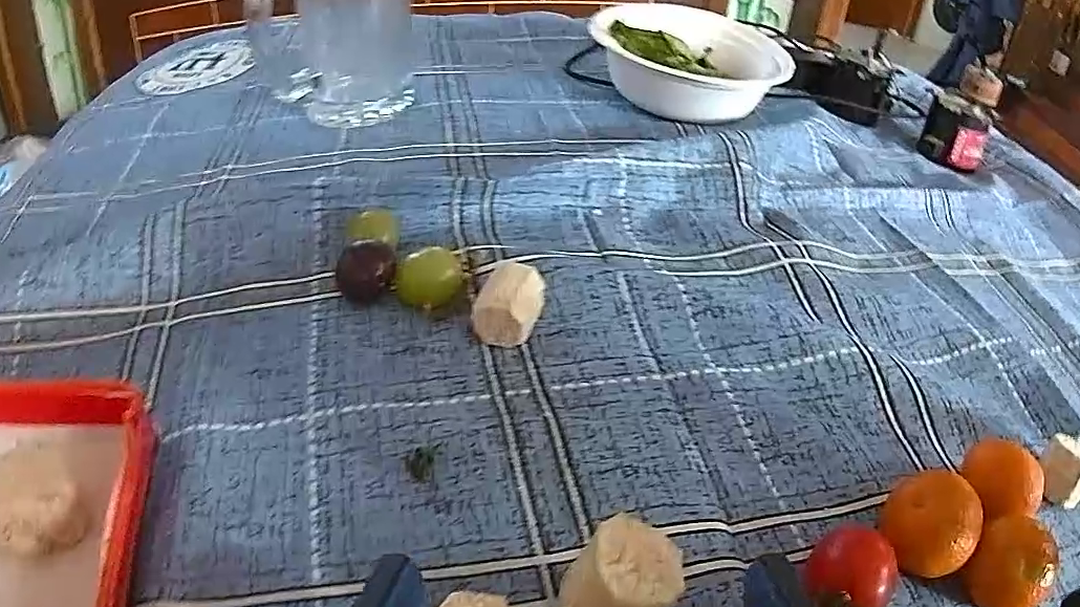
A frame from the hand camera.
Does the width of the pale chunk at [508, 303] exceed 1.8 inches?
Nope.
Which one is more distant from the lens: the red tray at [128, 508] or the small red jar at [956, 130]?
The small red jar.
If I drew a straight line from the small red jar at [956, 130] to the red tray at [128, 508], how long would it be, in inches?
22.9 inches.
